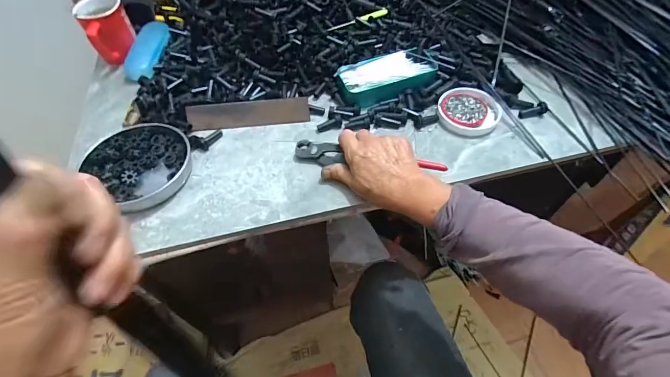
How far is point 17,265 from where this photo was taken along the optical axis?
0.15 metres

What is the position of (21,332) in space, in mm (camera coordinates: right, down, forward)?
(-145, 67, 160)

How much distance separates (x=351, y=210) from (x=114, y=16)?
21.05 inches

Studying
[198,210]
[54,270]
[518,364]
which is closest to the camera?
[54,270]

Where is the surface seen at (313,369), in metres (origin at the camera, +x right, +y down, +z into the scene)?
(-0.062, 0.532, 1.017)

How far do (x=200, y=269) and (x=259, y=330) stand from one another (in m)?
0.28

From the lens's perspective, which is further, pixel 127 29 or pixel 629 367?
pixel 127 29

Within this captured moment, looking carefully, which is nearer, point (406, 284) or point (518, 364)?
point (406, 284)

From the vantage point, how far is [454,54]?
0.59 meters

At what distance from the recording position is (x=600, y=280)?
0.835 feet

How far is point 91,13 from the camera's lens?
593 mm

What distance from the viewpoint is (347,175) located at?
438mm

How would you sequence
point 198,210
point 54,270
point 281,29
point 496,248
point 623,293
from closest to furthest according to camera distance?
point 54,270, point 623,293, point 496,248, point 198,210, point 281,29

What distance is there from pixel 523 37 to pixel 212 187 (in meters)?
0.58

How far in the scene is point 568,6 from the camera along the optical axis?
0.60 meters

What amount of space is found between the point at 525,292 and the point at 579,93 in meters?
0.41

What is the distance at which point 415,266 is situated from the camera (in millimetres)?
1190

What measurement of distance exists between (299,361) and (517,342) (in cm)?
65.1

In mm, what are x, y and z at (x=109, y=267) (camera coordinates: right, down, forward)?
(-124, 43, 191)

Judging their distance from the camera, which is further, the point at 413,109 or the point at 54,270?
the point at 413,109

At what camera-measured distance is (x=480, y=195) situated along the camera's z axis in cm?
35.5

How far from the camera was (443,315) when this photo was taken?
45.40 inches

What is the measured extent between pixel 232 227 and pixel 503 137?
0.40m
